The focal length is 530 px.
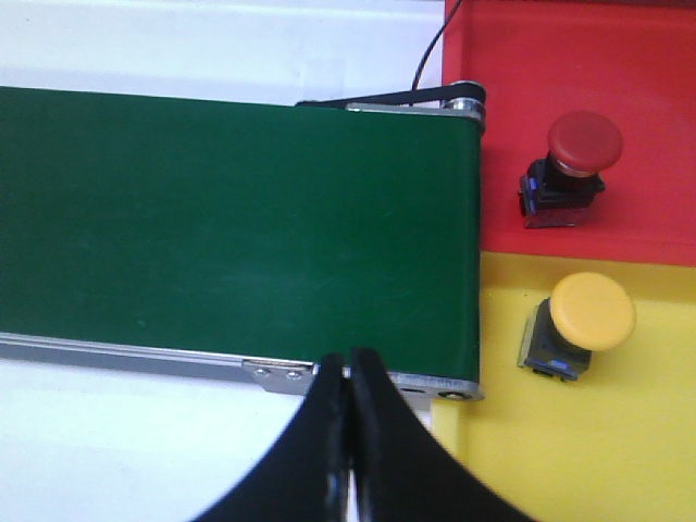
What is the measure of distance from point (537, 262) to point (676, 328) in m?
0.09

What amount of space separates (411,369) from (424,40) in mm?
281

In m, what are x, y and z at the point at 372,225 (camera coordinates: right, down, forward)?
(0.015, -0.012, 0.279)

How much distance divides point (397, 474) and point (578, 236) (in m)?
0.31

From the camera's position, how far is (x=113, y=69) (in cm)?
42.3

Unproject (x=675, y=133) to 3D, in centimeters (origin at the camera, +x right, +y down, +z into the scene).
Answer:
(23.0, -8.0, 37.4)

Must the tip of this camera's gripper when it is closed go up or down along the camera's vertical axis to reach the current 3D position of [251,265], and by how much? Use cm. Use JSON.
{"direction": "up", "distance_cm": 2.3}

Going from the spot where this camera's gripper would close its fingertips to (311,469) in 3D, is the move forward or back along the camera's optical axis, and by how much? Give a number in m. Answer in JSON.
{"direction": "back", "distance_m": 0.045}

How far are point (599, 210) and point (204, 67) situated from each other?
0.30m

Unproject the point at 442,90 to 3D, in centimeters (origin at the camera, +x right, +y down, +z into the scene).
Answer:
(5.7, -9.3, 31.5)

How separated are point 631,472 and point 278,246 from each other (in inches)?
8.75

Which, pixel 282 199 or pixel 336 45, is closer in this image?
pixel 282 199

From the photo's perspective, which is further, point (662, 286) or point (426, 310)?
point (662, 286)

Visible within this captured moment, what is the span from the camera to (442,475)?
2.73 inches

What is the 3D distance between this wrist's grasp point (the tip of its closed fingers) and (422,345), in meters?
0.14

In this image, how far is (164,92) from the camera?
41.0 centimetres

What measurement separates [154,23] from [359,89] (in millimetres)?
182

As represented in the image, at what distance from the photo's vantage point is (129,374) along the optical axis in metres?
0.33

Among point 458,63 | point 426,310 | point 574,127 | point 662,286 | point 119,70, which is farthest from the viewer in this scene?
point 119,70

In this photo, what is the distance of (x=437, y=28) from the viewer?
426mm

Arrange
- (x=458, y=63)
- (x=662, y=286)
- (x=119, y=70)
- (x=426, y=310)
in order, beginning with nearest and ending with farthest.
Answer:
(x=426, y=310)
(x=662, y=286)
(x=458, y=63)
(x=119, y=70)

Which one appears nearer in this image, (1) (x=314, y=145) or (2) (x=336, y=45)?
(1) (x=314, y=145)

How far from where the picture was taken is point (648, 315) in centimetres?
32.2

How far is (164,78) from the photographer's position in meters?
0.42

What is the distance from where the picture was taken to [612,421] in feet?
0.98

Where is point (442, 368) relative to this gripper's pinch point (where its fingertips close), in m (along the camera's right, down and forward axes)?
(0.042, 0.023, 0.131)

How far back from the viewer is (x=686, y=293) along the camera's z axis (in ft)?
1.04
